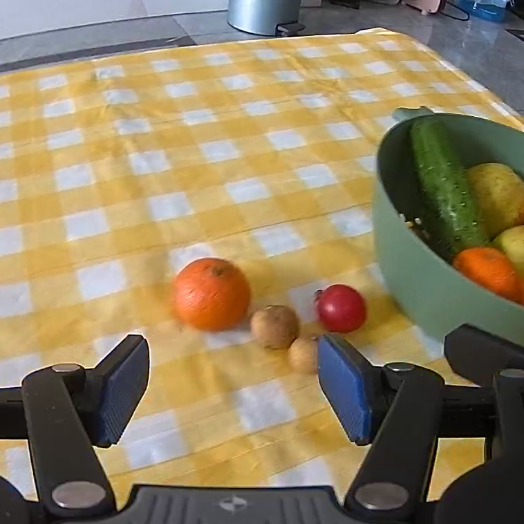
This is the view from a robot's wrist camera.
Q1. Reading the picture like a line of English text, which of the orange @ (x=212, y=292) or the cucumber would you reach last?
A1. The cucumber.

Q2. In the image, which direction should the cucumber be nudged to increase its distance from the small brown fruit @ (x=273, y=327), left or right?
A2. Right.

